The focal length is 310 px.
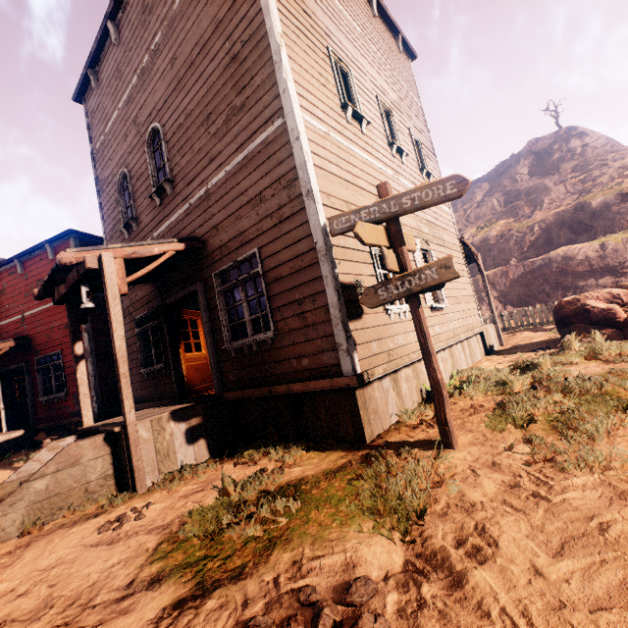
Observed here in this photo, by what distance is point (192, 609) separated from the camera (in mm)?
2059

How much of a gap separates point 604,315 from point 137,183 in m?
12.5

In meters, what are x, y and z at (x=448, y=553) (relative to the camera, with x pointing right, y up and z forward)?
(0.86, -1.53, 2.00)

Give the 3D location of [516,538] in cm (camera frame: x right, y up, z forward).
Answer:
(130, -143, 201)

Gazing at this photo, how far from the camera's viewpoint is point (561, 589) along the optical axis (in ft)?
5.34

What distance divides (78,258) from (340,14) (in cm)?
776

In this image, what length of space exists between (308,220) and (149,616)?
4359 mm

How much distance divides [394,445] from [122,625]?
2999mm

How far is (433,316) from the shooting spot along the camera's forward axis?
7148 millimetres

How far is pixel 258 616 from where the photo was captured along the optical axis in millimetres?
1815

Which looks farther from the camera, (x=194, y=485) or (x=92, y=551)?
(x=194, y=485)

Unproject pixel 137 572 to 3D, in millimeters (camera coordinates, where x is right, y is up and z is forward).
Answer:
(-1486, -2181, 2648)

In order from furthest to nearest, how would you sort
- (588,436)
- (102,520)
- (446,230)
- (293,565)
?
(446,230)
(102,520)
(588,436)
(293,565)

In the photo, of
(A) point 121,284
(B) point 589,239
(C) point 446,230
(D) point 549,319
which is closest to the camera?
(A) point 121,284

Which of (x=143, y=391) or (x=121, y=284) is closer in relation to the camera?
(x=121, y=284)

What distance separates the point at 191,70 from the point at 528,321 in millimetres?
16157

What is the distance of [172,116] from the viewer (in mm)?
6898

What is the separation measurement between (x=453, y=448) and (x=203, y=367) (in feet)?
21.6

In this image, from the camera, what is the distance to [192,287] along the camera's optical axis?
257 inches

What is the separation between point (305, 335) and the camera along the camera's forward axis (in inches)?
188

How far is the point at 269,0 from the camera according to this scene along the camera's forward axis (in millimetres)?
4863

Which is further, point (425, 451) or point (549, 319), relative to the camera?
point (549, 319)

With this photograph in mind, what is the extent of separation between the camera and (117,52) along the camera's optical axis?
849 centimetres
